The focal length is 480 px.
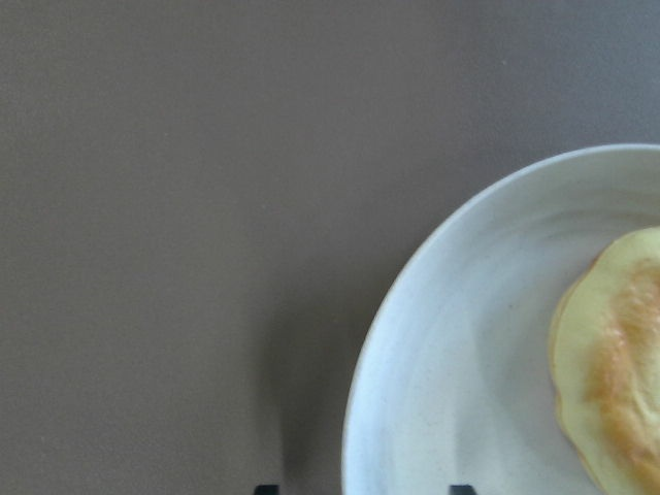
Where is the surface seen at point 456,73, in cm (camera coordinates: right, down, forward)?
(4.5, -6.4, 17.3)

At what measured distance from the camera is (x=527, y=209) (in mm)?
164

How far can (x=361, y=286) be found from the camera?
16.6 cm

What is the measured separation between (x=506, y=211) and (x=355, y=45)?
79 mm

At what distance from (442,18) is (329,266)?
99 millimetres

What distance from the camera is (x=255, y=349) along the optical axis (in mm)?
161

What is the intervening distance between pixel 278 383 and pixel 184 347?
0.034 meters

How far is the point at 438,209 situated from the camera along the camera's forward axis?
0.170 meters

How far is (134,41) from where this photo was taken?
162mm

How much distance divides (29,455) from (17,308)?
0.153 feet

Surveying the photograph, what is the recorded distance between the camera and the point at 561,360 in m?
0.161

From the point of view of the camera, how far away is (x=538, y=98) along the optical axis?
0.579ft

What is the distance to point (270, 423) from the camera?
0.160 meters

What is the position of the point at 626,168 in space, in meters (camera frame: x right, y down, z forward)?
(0.100, -0.028, 0.162)

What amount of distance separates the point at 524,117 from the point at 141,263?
0.144 metres

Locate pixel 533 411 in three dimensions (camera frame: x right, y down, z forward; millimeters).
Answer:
(71, 57, 168)

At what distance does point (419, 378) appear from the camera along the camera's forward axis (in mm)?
163

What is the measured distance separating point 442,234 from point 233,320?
75 mm
